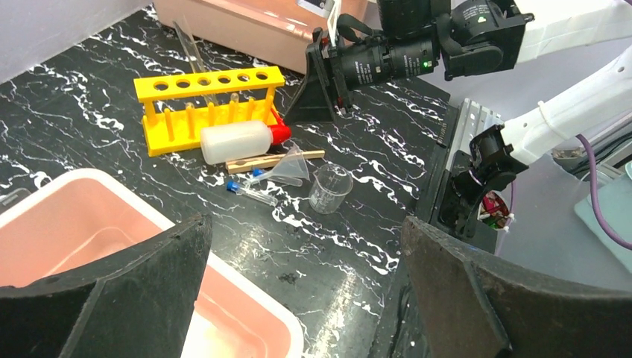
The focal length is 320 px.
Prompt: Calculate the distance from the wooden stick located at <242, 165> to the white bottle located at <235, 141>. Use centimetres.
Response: 4.4 centimetres

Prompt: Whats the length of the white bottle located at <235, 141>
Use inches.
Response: 4.5 inches

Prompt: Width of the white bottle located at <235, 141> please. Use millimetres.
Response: 57 millimetres

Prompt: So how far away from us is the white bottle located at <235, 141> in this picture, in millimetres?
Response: 507 millimetres

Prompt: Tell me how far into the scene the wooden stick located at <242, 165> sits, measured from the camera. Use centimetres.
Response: 52.8 centimetres

